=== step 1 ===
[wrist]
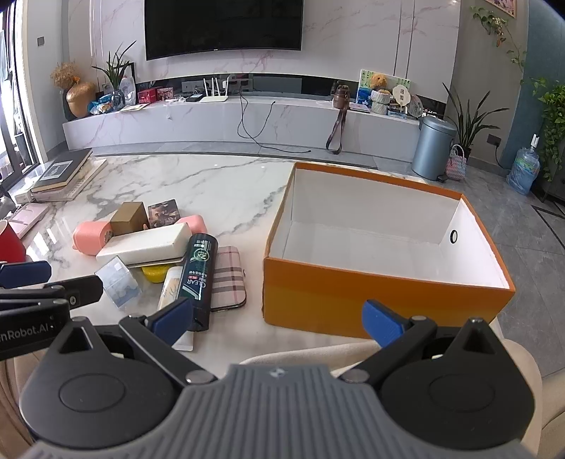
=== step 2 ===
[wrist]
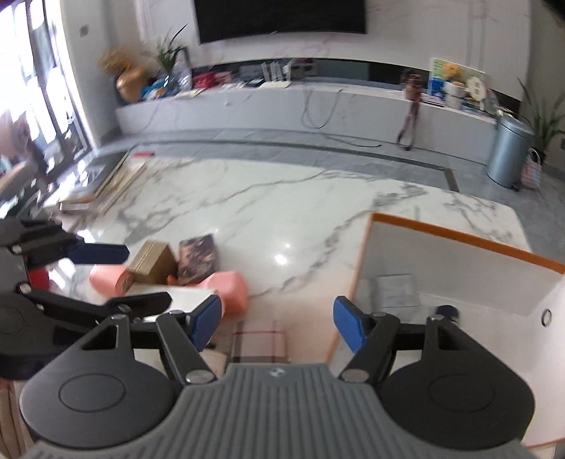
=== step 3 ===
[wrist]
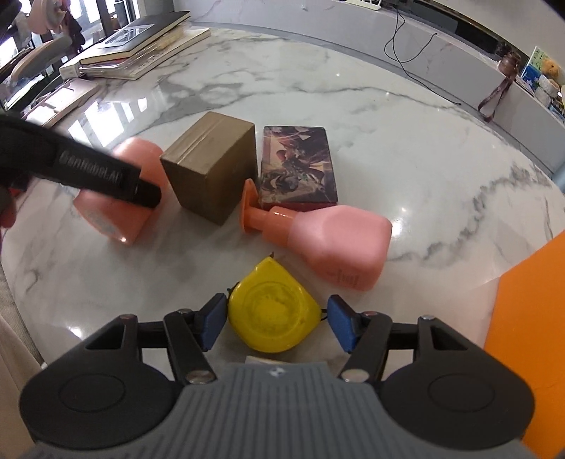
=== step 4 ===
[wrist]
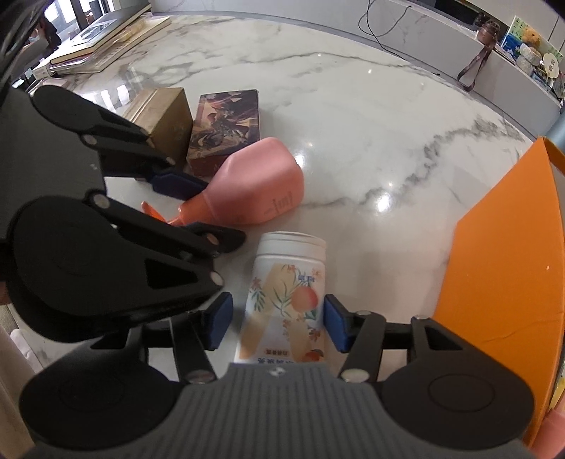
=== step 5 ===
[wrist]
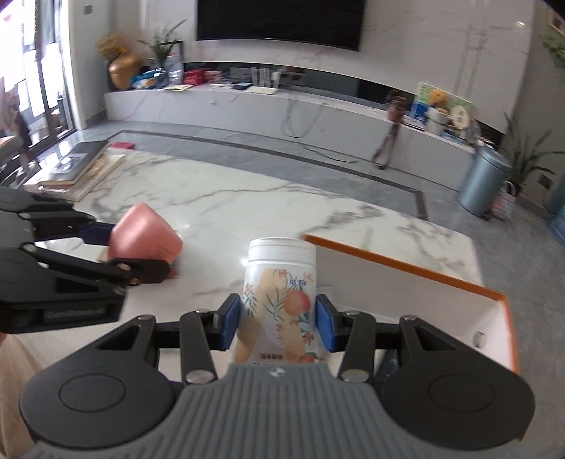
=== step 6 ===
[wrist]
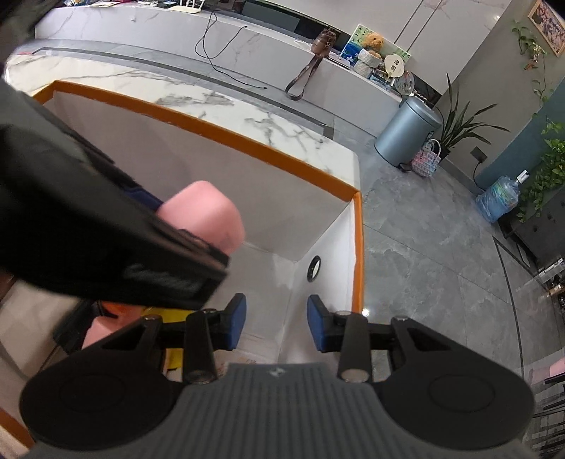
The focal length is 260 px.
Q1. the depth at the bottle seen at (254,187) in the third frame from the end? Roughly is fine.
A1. 0.15 m.

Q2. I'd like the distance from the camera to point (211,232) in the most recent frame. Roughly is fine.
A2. About 0.15 m.

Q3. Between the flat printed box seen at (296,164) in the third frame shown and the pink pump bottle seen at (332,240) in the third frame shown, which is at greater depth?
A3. It would be the flat printed box.

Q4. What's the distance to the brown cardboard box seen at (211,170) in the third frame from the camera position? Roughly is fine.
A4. Roughly 0.15 m.

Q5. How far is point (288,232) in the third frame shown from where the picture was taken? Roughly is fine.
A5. Depth: 0.17 m.

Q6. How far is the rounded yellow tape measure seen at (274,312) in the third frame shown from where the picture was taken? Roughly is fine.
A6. The camera is 0.14 m from the rounded yellow tape measure seen at (274,312) in the third frame shown.

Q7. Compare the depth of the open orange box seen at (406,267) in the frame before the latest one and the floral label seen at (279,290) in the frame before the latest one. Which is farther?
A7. The farther one is the open orange box.

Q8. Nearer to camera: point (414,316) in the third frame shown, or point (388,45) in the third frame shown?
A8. point (414,316) in the third frame shown

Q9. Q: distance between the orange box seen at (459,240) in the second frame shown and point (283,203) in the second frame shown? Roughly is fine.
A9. 0.31 m or so.

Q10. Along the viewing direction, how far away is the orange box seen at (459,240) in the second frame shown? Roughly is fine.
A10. I'd estimate 0.24 m.

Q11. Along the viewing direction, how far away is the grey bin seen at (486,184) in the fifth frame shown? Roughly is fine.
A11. The grey bin seen at (486,184) in the fifth frame shown sits about 1.19 m away.

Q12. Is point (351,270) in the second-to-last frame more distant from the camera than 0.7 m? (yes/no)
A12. no

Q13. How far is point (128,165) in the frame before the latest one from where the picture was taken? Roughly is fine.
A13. Depth: 0.64 m.

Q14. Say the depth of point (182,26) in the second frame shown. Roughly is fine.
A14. 1.49 m from the camera.

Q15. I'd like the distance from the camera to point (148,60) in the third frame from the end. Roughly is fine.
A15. Close to 0.31 m.

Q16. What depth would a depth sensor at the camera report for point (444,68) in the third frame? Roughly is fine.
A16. Its depth is about 1.01 m.

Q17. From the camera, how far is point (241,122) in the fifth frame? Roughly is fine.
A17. Its depth is about 1.75 m.

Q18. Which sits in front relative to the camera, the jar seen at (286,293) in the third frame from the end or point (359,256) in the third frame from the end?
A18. It's the jar seen at (286,293) in the third frame from the end.

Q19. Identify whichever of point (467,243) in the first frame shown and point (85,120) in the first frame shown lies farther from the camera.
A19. The more distant is point (85,120) in the first frame shown.

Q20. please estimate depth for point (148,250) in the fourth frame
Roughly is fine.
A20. Depth: 0.09 m.

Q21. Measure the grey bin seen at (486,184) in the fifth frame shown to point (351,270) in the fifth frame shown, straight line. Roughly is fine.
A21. Close to 1.48 m.

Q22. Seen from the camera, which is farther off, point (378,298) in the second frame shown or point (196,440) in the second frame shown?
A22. Point (378,298) in the second frame shown is the more distant one.

